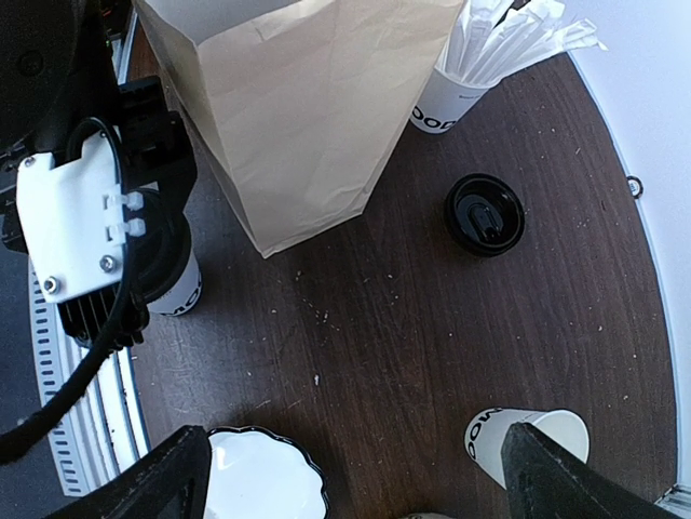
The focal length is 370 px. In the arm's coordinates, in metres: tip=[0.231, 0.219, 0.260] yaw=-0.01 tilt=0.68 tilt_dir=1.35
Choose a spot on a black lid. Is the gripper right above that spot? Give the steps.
Black lid: pixel (483, 211)
Going straight down, the gripper lands at: (312, 381)
Gap right in the image ≈ 0.180 m
Gap up in the image ≈ 0.171 m
Image right, in the arm's axes = (cos(yaw), sin(yaw)) = (cos(-0.01), sin(-0.01)) = (1.000, -0.010)
Image up, in the arm's axes = (-sin(yaw), cos(yaw)) = (0.010, 1.000)
Move = gap right × image right + gap up × image up = 0.180 × (1.000, -0.010) + 0.171 × (0.010, 1.000) = (0.182, 0.169) m
New position = tip + move = (0.231, 0.219) + (0.182, 0.169) = (0.413, 0.388) m
Distance to move = √(0.182² + 0.169²) = 0.248 m
Lined up (within 0.02 m)? 0.248 ≥ 0.02, so no
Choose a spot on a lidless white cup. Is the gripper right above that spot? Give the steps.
Lidless white cup: pixel (486, 433)
Going straight down, the gripper lands at: (312, 381)
Gap right in the image ≈ 0.154 m
Gap up in the image ≈ -0.054 m
Image right, in the arm's axes = (cos(yaw), sin(yaw)) = (cos(-0.01), sin(-0.01)) = (1.000, -0.010)
Image up, in the arm's axes = (-sin(yaw), cos(yaw)) = (0.010, 1.000)
Move = gap right × image right + gap up × image up = 0.154 × (1.000, -0.010) + (-0.054) × (0.010, 1.000) = (0.153, -0.056) m
New position = tip + move = (0.231, 0.219) + (0.153, -0.056) = (0.384, 0.163) m
Distance to move = √(0.153² + (-0.056)²) = 0.163 m
Lined up (within 0.02 m)? 0.163 ≥ 0.02, so no
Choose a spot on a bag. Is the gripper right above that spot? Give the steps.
Bag: pixel (298, 92)
Going straight down, the gripper lands at: (312, 381)
Gap right in the image ≈ -0.018 m
Gap up in the image ≈ 0.132 m
Image right, in the arm's axes = (cos(yaw), sin(yaw)) = (cos(-0.01), sin(-0.01)) = (1.000, -0.010)
Image up, in the arm's axes = (-sin(yaw), cos(yaw)) = (0.010, 1.000)
Move = gap right × image right + gap up × image up = -0.018 × (1.000, -0.010) + 0.132 × (0.010, 1.000) = (-0.017, 0.132) m
New position = tip + move = (0.231, 0.219) + (-0.017, 0.132) = (0.214, 0.351) m
Distance to move = √((-0.017)² + 0.132²) = 0.133 m
Lined up (within 0.02 m)? 0.133 ≥ 0.02, so no
